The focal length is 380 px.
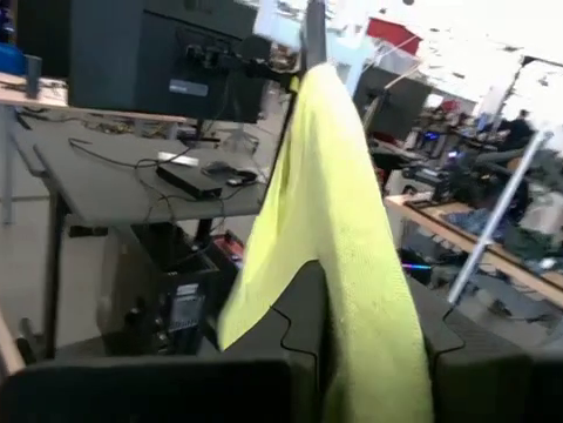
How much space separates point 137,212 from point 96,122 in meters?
1.720

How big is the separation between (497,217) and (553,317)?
0.781m

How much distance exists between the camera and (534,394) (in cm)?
3.6

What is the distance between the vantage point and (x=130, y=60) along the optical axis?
0.999m

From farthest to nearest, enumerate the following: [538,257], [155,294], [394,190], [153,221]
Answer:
1. [394,190]
2. [538,257]
3. [155,294]
4. [153,221]

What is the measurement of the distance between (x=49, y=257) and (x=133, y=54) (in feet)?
2.106

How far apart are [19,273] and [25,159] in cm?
130.7

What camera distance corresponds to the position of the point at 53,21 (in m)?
2.784

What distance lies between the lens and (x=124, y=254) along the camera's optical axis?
4.470 feet

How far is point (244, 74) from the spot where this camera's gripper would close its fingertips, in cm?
115.9

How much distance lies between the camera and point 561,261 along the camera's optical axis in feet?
6.797

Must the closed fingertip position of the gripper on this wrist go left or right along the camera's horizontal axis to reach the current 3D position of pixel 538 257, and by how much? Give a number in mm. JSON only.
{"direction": "right", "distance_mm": 1448}

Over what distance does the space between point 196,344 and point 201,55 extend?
3.379 ft

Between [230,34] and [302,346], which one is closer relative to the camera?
[302,346]

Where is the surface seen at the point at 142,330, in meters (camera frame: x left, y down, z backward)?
(0.459, 0.397, -1.304)

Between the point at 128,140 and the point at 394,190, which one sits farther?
the point at 394,190

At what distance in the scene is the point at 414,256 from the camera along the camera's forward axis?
2.426 m

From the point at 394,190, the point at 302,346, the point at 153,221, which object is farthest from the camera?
the point at 394,190

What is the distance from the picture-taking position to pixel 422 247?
98.01 inches

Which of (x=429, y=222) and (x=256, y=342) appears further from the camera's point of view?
(x=429, y=222)

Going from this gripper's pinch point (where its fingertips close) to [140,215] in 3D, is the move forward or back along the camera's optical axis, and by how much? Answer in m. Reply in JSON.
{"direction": "forward", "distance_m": 0.781}

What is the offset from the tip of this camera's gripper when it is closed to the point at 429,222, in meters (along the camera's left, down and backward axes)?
(-0.833, 0.046, -2.003)

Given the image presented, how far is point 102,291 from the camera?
5.099ft

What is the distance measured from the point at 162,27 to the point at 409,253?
2.016 metres

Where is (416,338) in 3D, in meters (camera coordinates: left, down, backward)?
(-0.024, 0.022, -0.065)

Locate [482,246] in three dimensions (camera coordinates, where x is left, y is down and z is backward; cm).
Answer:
(-109.0, 18.8, -196.0)

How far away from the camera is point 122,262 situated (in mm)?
1386
